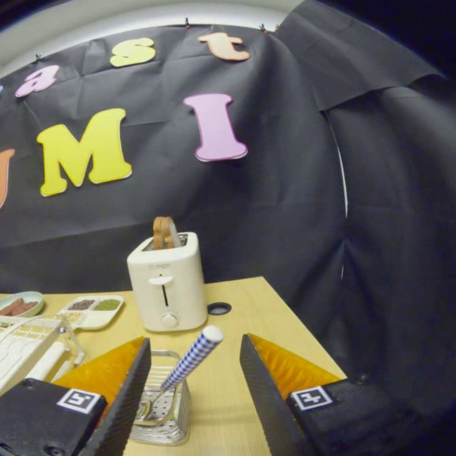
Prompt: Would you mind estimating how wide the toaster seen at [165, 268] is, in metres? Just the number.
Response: 0.122

